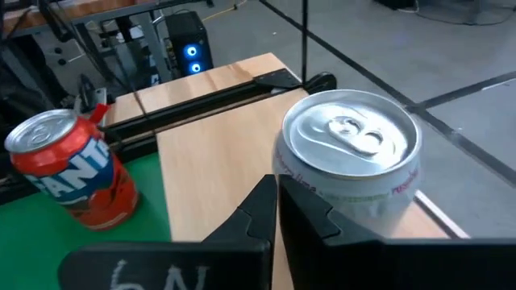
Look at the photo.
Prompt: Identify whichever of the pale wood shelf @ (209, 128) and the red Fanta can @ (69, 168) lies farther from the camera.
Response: the pale wood shelf

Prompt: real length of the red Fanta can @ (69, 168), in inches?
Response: Looks like 5 inches.

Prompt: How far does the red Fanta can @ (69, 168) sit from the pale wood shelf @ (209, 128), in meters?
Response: 0.14 meters

